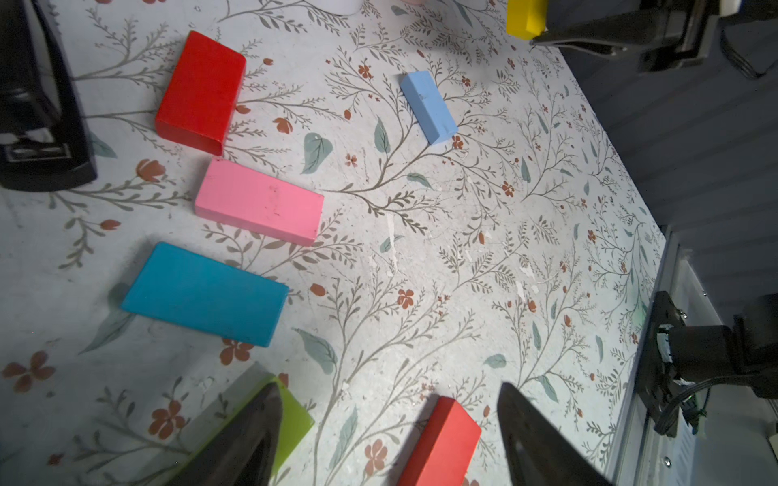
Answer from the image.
I need to center on the pink block @ (244, 199). Shift left or right? Left
left/right distance from the fingertips to the red block @ (193, 118)
Roughly is fine. Left 0.10 m
How deep is the red block @ (193, 118) relative to the fingertips, in the gripper's pointing direction? Roughly is fine. 0.09 m
In camera terms, does the TCP go up or down to point at the red block @ (193, 118)? Up
distance from camera to the pink block @ (244, 199)? Roughly is fine. 0.14 m
